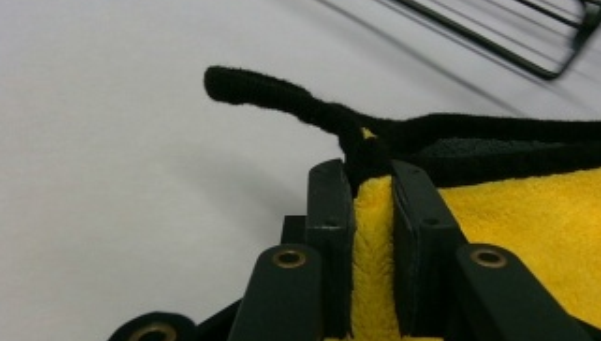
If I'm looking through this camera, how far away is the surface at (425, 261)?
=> 0.074 meters
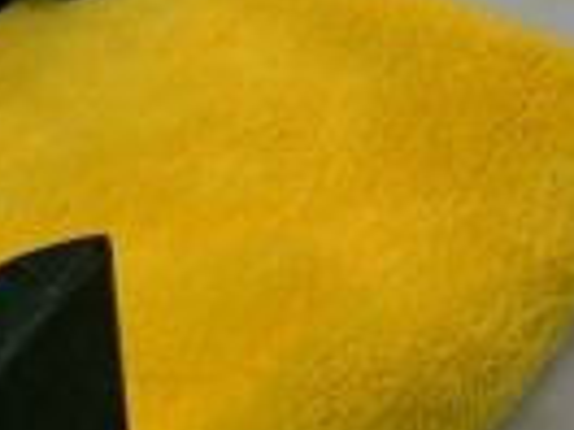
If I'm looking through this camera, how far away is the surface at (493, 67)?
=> 0.155 meters
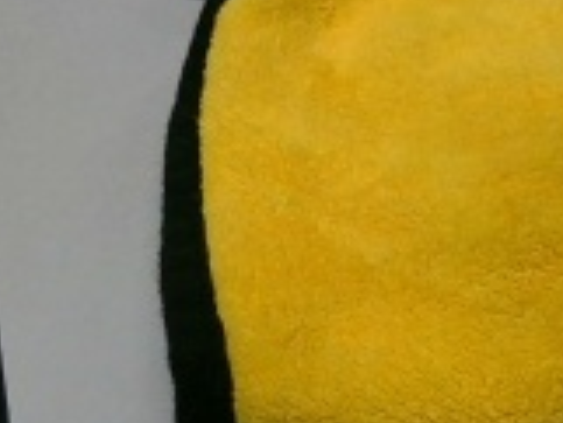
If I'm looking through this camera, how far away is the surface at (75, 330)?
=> 0.168 meters
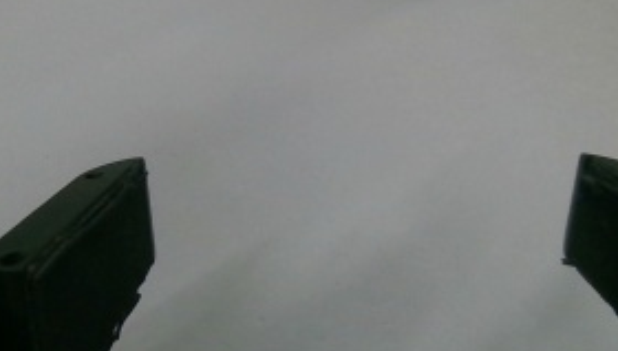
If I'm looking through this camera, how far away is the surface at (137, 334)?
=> 0.120 meters
